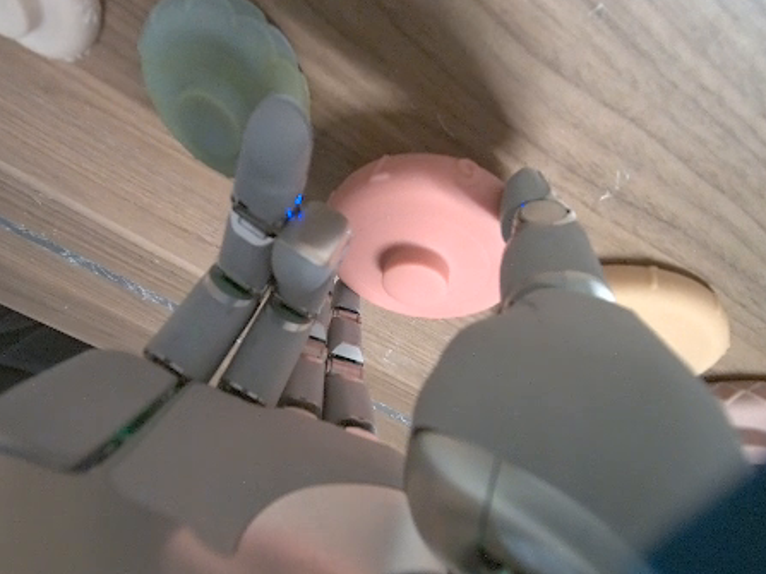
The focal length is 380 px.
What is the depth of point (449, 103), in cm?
13.3
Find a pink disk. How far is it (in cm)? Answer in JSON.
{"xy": [418, 201], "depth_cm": 12.5}
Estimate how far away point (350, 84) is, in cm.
13.8
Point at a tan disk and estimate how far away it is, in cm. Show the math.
Position in the image: (674, 302)
Edge pixels: (629, 264), (724, 350)
Apparent size = √((724 - 629)² + (350 - 264)²) = 128 px
Physical size ≈ 5.6 cm
Distance = focal length × physical size / apparent size = 380 × 5.6 / 128 = 16.6 cm
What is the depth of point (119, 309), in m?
0.383
